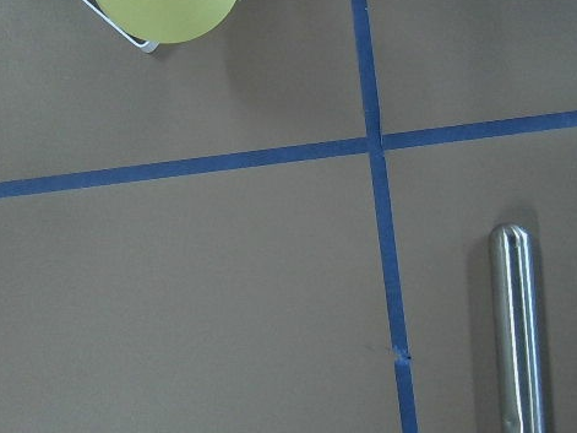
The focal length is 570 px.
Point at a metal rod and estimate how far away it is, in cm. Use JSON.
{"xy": [517, 345], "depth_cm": 34.5}
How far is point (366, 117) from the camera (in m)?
0.36
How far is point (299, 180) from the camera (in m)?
0.36
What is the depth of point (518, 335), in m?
0.34
